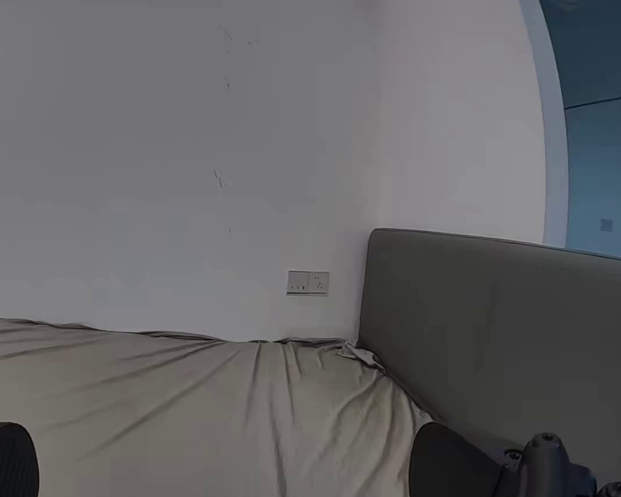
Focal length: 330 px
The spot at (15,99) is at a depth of 95.3 cm.
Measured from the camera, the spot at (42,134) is 101.7 cm away.
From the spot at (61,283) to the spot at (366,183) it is 136.7 cm.
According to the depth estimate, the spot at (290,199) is 134.3 cm from the camera.
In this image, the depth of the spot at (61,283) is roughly 109.8 cm.
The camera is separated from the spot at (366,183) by 142.8 cm.
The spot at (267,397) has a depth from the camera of 89.0 cm.
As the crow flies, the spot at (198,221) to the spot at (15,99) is 102.3 cm.
